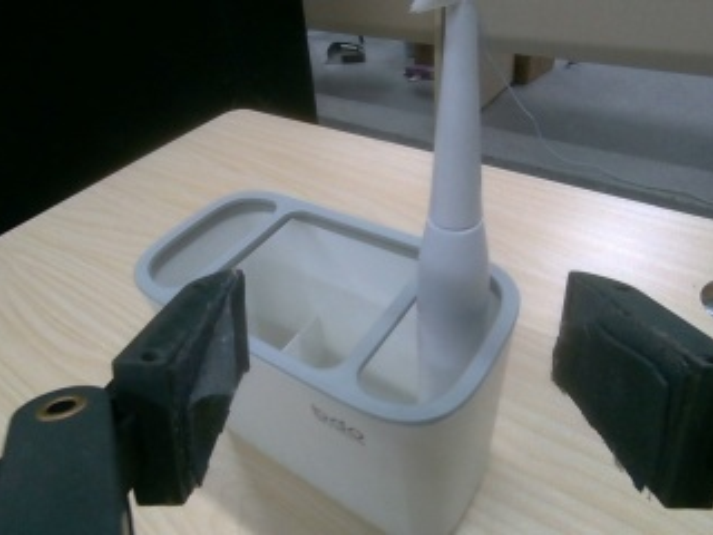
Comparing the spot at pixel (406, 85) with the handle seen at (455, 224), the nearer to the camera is the handle seen at (455, 224).
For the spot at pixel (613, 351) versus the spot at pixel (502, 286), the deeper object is the spot at pixel (502, 286).
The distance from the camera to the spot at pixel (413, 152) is 18.5 inches.
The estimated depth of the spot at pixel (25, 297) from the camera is 14.6 inches.
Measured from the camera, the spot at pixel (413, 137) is 65.1 inches away.
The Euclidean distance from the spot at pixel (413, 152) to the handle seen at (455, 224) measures 13.7 inches.
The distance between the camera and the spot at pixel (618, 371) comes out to 3.1 inches.
